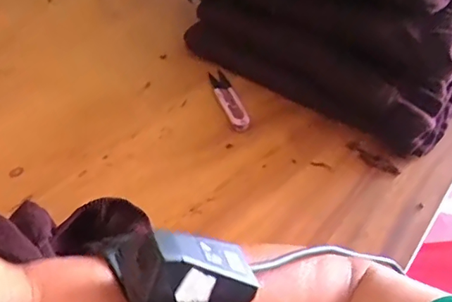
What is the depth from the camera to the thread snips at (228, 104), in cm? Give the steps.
Opposite edges: (208, 72), (241, 131)
Actual size across the view ~ 7.0 cm
Size in pixels = sqrt((241 - 208)**2 + (131 - 72)**2) = 68 px
Focal length ~ 510 px
Distance from the camera = focal length * actual size / size in pixels = 510 * 7.0 / 68 = 52.5 cm
